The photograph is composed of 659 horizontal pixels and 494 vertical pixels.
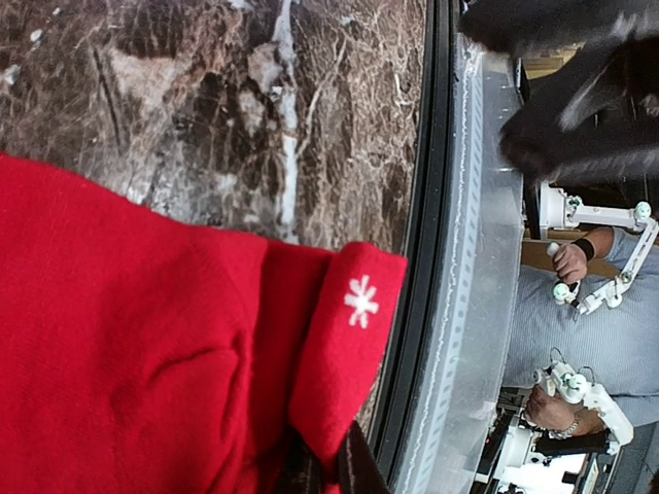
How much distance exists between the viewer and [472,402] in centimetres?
32.4

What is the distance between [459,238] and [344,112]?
136 millimetres

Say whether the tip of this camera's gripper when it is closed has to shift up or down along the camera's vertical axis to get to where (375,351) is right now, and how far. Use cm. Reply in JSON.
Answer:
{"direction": "up", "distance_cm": 2.6}

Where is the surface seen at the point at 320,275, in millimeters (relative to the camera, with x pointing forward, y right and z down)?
(83, 0, 6)

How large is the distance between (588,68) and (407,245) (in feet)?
0.36

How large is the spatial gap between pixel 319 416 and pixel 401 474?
157mm

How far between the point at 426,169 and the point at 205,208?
0.14 m

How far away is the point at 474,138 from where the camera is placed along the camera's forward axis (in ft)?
0.80

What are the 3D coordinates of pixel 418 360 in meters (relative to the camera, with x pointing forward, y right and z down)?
(0.186, 0.054, 0.063)

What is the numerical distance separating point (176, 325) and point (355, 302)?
3.9 cm

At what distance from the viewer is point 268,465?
0.08 metres

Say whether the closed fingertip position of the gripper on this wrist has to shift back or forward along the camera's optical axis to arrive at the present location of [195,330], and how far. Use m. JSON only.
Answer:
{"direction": "back", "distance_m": 0.029}

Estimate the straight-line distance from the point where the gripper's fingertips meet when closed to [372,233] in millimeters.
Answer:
74

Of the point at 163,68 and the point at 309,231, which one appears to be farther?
the point at 309,231

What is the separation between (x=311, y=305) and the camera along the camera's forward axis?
0.269ft

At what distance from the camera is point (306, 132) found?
0.323ft

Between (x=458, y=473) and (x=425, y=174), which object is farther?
(x=458, y=473)

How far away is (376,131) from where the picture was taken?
13.1cm

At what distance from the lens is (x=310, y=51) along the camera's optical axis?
0.320 ft

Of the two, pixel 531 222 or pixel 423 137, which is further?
pixel 531 222

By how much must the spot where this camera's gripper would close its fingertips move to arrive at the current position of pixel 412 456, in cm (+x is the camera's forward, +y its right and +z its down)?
(9.5, 5.3, 7.5)

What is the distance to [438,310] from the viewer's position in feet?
0.65

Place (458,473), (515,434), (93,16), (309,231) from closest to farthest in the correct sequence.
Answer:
(93,16), (309,231), (458,473), (515,434)

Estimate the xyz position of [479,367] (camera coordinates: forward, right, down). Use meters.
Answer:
(0.327, 0.164, 0.124)

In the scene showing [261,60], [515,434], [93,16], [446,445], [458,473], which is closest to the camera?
[93,16]

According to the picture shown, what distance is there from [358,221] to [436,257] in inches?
3.48

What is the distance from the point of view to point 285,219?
0.09 meters
